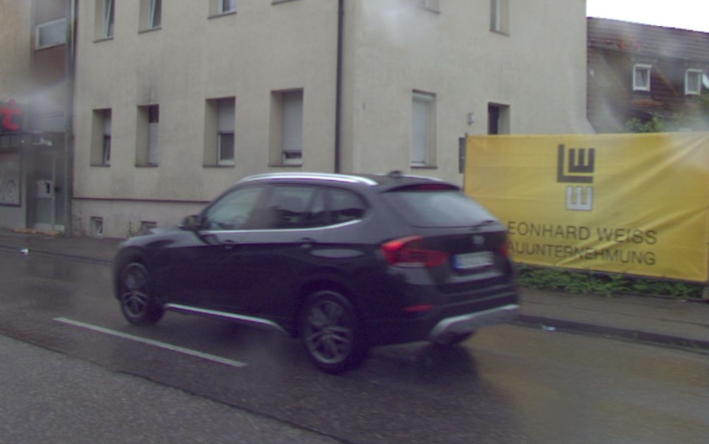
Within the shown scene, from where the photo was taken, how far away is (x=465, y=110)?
1488 cm

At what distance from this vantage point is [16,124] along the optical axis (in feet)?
64.1

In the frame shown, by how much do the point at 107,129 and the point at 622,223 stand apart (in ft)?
40.6

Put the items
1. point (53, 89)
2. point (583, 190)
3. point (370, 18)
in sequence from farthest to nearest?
1. point (53, 89)
2. point (370, 18)
3. point (583, 190)

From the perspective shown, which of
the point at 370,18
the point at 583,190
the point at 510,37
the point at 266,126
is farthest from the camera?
the point at 510,37

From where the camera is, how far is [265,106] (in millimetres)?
13533

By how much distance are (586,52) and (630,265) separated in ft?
36.8

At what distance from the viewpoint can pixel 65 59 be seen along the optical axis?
57.1 feet

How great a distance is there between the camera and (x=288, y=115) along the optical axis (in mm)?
13627

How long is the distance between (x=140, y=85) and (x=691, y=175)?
37.5 ft

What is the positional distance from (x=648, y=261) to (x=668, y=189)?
91 cm

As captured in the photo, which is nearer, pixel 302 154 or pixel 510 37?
pixel 302 154

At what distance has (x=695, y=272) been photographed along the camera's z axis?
912cm

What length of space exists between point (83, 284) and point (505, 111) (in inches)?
415

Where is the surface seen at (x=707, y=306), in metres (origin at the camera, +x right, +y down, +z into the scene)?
(4.12, 0.94, 9.03)

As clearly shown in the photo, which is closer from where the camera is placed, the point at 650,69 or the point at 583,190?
the point at 583,190

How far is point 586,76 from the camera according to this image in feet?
63.4

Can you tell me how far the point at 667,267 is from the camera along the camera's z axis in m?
9.27

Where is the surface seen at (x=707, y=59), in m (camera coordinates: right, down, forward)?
(16.12, -7.24, 34.35)

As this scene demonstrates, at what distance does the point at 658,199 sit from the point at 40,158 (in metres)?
15.9

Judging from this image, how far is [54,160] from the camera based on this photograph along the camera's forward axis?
63.1ft

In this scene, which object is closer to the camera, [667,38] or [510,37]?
[510,37]

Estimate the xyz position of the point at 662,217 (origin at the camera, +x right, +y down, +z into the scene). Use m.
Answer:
(3.78, -0.08, 9.35)
